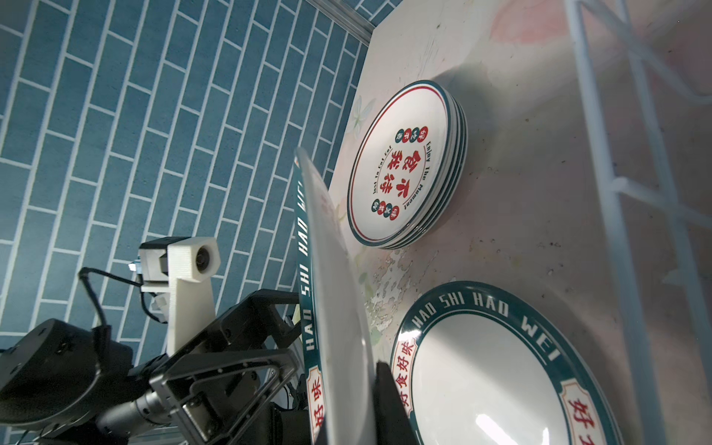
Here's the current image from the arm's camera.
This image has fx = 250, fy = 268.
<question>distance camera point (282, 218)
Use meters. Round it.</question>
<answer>~0.64 meters</answer>
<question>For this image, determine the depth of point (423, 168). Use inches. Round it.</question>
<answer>~11 inches</answer>
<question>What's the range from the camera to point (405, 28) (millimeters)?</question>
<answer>~473 millimeters</answer>
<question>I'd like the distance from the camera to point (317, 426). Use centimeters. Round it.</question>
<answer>~9 centimeters</answer>
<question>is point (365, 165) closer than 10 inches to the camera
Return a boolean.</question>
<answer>false</answer>
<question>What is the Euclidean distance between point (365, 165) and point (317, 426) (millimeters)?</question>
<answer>~344 millimeters</answer>
